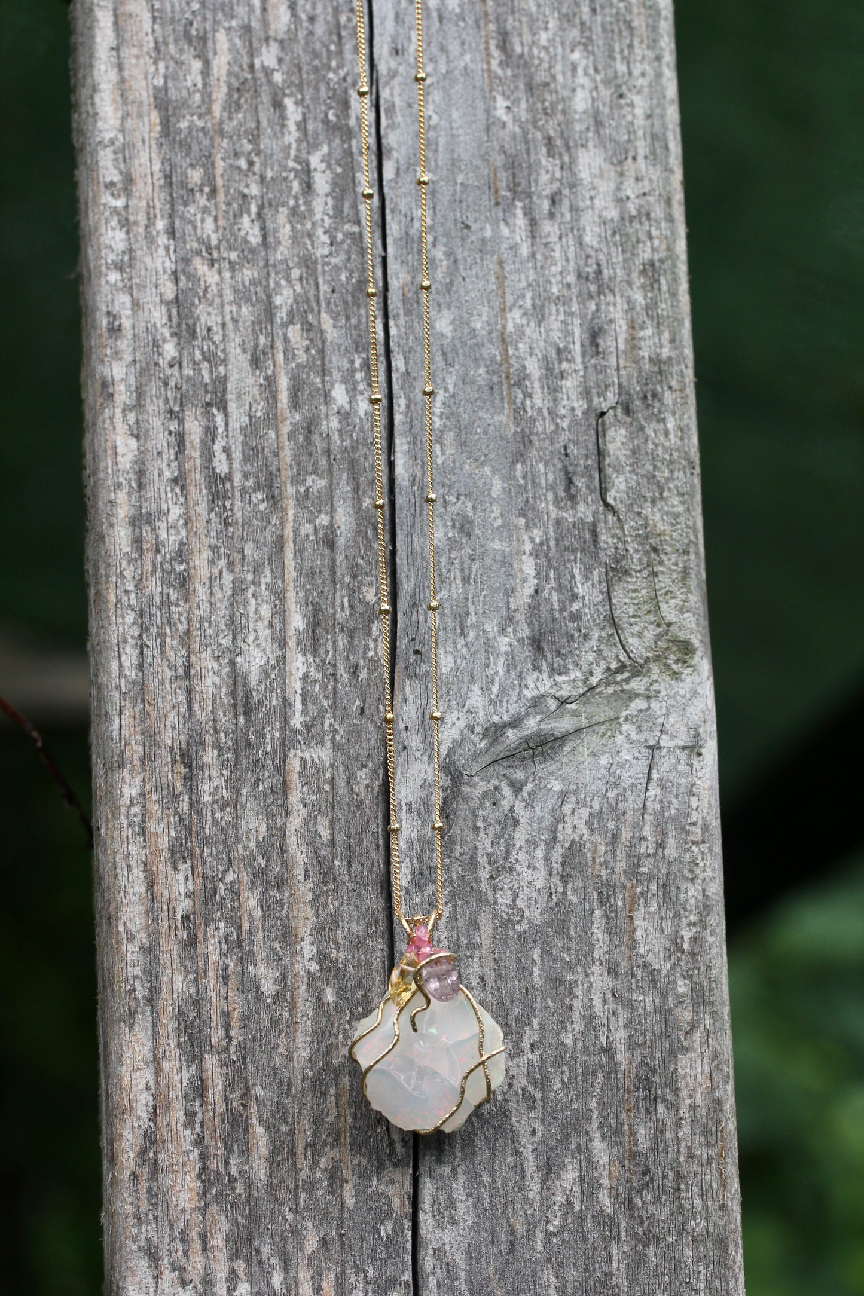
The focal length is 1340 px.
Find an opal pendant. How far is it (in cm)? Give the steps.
Pixel: (429, 1045)
Edge pixels: (421, 923), (432, 1133)
Span in pixels = sqrt((432 - 421)^2 + (1133 - 923)^2) = 210 px
True span: about 3.1 cm
Depth = focal length * true span / span in pixels = 1340 * 3.1 / 210 = 19.8 cm
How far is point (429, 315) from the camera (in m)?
0.21
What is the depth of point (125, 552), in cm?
20.5
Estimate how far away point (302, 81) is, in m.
0.21
